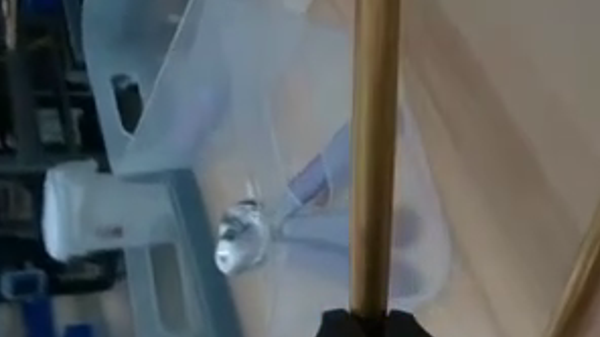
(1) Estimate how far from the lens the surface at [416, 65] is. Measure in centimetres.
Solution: about 27.4 centimetres
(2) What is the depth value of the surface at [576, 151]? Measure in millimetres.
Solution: about 202 millimetres
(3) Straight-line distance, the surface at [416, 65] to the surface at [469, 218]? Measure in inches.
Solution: about 2.7 inches
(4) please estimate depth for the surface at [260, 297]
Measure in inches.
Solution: about 16.5 inches
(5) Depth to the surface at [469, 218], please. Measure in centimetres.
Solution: about 24.4 centimetres
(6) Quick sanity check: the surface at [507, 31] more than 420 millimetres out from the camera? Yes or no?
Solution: no
